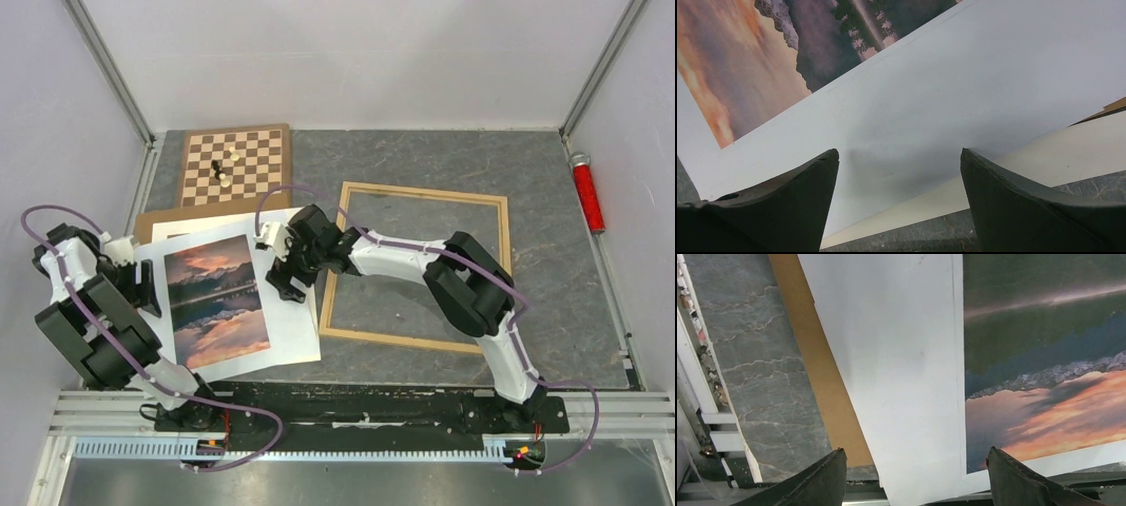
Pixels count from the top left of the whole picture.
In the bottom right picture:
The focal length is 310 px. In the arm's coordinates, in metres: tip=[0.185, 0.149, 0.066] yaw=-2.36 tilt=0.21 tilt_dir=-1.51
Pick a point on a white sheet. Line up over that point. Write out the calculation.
White sheet: pixel (900, 373)
Going straight down, the gripper lands at: (905, 384)
Error right in the picture: about -0.002 m
Error up in the picture: about 0.009 m
Picture right, in the arm's axes = (cos(yaw), sin(yaw)) = (cos(-2.36), sin(-2.36)) = (-0.710, -0.704)
Picture up, in the arm's axes = (-sin(yaw), cos(yaw)) = (0.704, -0.710)
Move = error right * picture right + error up * picture up = -0.002 * (-0.710, -0.704) + 0.009 * (0.704, -0.710) = (0.008, -0.005) m
New position = tip + move = (0.185, 0.149) + (0.008, -0.005) = (0.193, 0.144) m
Distance to move = sqrt(0.008^2 + (-0.005)^2) = 0.009 m
Lined up to begin with (within 0.02 m)? 0.009 < 0.02, so yes
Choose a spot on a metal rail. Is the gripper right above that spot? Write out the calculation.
Metal rail: pixel (708, 422)
Going straight down, the gripper lands at: (905, 384)
Error right in the picture: about -0.138 m
Error up in the picture: about -0.032 m
Picture right, in the arm's axes = (cos(yaw), sin(yaw)) = (cos(-2.36), sin(-2.36)) = (-0.710, -0.704)
Picture up, in the arm's axes = (-sin(yaw), cos(yaw)) = (0.704, -0.710)
Move = error right * picture right + error up * picture up = -0.138 * (-0.710, -0.704) + (-0.032) * (0.704, -0.710) = (0.075, 0.120) m
New position = tip + move = (0.185, 0.149) + (0.075, 0.120) = (0.260, 0.269) m
Distance to move = sqrt(0.075^2 + 0.120^2) = 0.142 m
Lined up (within 0.02 m)? 0.142 >= 0.02, so no
